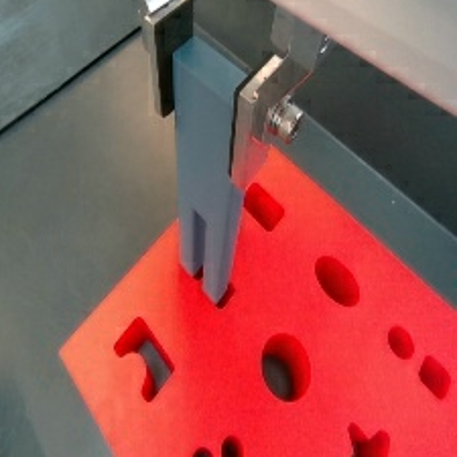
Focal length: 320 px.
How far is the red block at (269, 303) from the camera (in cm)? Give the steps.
True size ≈ 26.2 cm
Edges: (102, 303), (445, 303)
Size in pixels = 445 − 102 = 343 px
Depth = focal length × true size / size in pixels = 320 × 26.2 / 343 = 24.4 cm
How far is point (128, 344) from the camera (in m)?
0.249
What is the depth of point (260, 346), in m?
0.229
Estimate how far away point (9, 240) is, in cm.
32.2
